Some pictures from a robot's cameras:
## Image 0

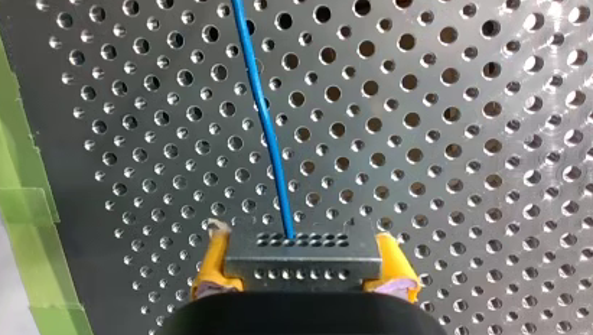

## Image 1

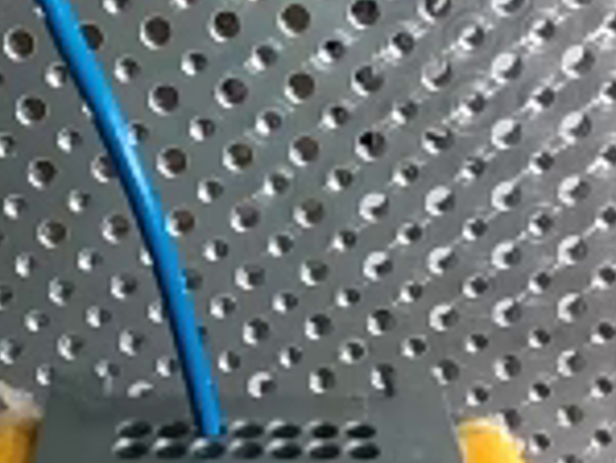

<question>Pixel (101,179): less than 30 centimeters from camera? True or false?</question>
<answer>false</answer>
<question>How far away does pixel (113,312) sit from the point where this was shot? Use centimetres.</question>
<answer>39.5 centimeters</answer>
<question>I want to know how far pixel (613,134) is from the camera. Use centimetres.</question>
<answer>37.7 centimeters</answer>
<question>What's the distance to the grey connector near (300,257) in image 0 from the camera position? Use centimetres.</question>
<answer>11.1 centimeters</answer>
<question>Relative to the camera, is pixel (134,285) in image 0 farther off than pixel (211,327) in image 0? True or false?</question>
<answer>true</answer>
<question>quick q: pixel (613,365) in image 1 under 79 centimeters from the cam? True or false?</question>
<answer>true</answer>
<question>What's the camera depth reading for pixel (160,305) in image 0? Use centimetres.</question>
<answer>29.9 centimeters</answer>
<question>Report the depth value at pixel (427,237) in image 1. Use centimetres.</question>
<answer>38.8 centimeters</answer>
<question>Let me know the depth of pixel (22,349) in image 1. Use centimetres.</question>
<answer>39.8 centimeters</answer>
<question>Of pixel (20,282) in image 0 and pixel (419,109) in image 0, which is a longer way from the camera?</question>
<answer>pixel (20,282) in image 0</answer>
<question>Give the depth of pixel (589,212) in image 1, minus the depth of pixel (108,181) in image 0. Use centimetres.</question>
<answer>11.4 centimeters</answer>
